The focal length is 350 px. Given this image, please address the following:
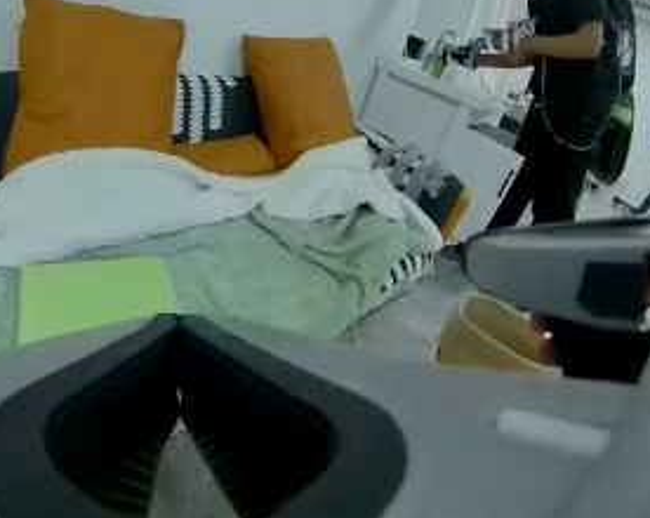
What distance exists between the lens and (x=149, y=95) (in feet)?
1.971

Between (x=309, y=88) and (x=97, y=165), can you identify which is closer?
(x=97, y=165)

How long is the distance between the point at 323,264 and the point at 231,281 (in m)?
0.223

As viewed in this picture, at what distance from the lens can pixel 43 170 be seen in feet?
1.517

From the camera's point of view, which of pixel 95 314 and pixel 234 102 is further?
pixel 234 102

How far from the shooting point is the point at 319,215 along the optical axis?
95.9 cm

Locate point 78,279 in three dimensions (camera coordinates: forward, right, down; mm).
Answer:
(492, -379, 55)

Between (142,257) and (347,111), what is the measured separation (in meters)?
0.858

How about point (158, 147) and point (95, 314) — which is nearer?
point (95, 314)

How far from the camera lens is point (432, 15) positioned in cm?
209.8

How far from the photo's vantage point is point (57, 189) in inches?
19.13

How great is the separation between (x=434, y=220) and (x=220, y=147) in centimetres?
72.0

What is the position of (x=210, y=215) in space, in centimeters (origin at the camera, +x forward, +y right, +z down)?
(76.8, -24.7, -9.0)

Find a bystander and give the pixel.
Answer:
(571,93)

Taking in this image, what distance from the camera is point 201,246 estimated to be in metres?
0.718

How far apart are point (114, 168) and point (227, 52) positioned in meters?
0.575

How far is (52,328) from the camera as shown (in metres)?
0.426

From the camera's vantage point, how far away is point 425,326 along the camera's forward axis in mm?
1530
